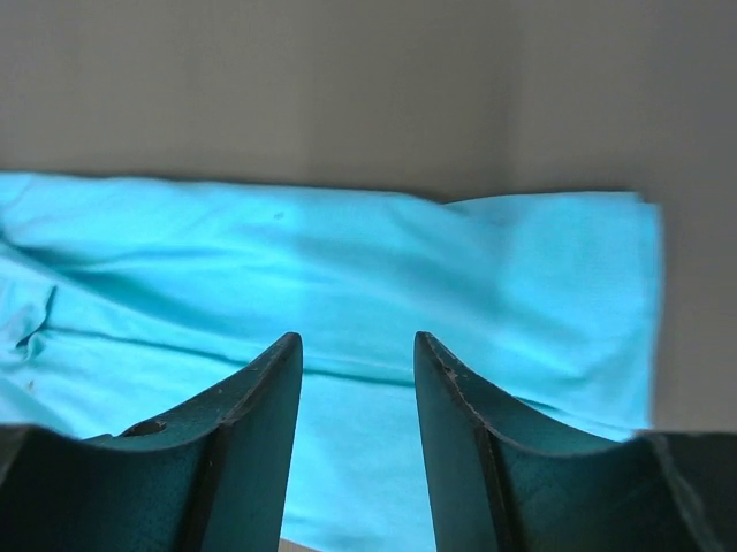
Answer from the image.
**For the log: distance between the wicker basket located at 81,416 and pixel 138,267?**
I don't see a wicker basket.

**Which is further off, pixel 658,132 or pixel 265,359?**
Pixel 658,132

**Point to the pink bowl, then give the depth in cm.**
I can't tell, because I don't see any pink bowl.

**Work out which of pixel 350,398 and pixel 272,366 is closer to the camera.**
Pixel 272,366

